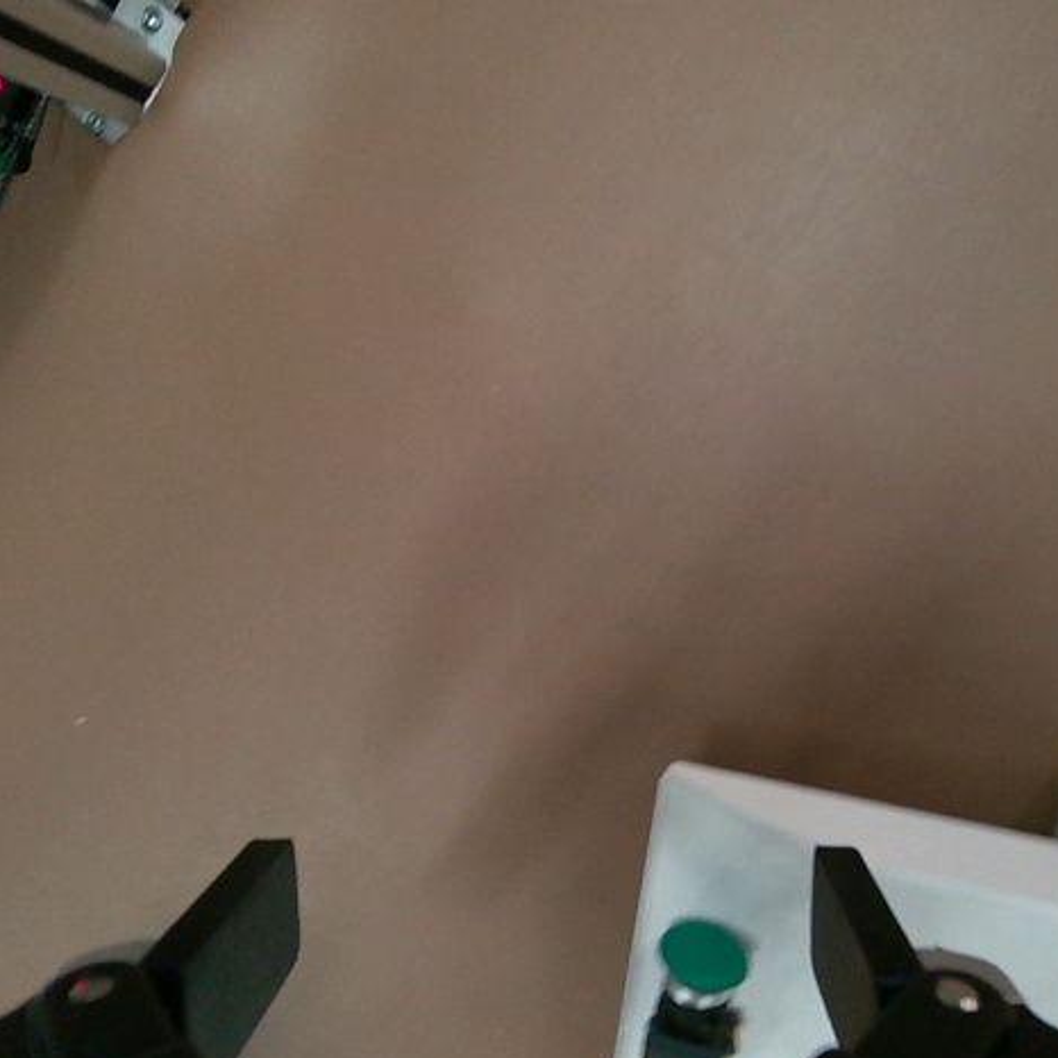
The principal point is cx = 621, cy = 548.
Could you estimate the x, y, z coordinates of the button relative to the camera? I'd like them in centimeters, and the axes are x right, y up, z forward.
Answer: 3.4, -18.2, 37.4
